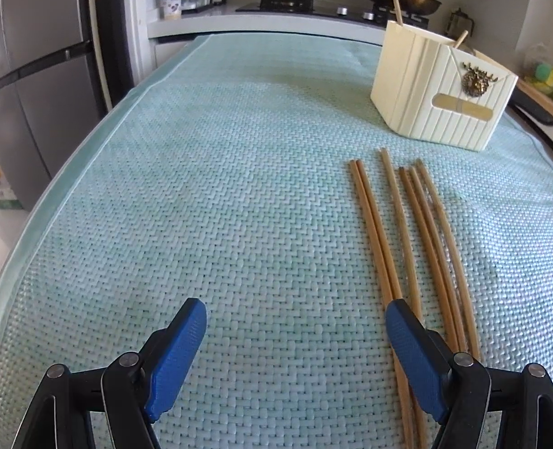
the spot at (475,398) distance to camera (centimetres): 4.8
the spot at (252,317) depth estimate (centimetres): 15.1
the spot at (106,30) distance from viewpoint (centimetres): 53.5
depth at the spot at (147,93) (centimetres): 35.0
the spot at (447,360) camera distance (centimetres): 6.7
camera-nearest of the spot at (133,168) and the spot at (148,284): spot at (148,284)
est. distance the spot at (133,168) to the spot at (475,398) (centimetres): 28.4
